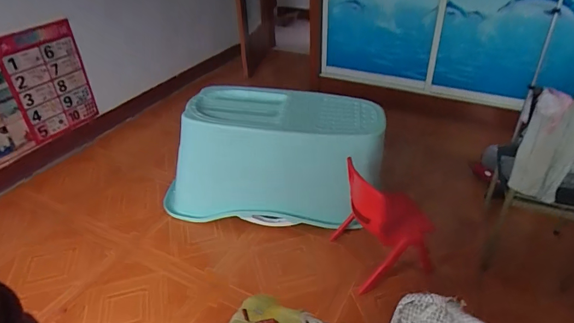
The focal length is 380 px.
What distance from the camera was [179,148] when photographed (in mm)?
1830

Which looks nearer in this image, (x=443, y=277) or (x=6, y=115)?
(x=443, y=277)

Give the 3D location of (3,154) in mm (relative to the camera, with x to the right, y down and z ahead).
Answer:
(-1572, -38, 2128)

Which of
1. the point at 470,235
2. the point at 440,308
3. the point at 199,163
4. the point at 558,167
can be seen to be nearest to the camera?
the point at 440,308

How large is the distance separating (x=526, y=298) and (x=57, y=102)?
8.759ft

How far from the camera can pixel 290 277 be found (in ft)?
5.516

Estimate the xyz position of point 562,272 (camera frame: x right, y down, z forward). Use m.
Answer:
(1.138, 0.460, 1.586)

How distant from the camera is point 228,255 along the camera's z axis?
5.846 feet

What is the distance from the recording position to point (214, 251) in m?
1.799

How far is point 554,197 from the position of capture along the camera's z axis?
1258 mm

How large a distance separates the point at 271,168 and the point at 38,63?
153.0 centimetres

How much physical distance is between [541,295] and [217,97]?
1.684m

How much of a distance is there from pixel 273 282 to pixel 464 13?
6.060 feet

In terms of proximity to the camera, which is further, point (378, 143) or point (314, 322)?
point (378, 143)

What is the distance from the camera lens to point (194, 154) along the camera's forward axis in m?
1.809

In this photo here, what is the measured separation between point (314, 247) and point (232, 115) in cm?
71.1

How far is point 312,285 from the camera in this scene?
5.340ft

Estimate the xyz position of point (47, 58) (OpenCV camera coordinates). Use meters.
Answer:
(-1.377, -0.593, 2.209)

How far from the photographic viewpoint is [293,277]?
1678 millimetres

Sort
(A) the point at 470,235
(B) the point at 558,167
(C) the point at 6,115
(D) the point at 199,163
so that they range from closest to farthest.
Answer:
(B) the point at 558,167 < (A) the point at 470,235 < (D) the point at 199,163 < (C) the point at 6,115

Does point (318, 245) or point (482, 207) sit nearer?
point (318, 245)

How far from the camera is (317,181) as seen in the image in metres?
1.712

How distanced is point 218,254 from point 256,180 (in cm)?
38.4
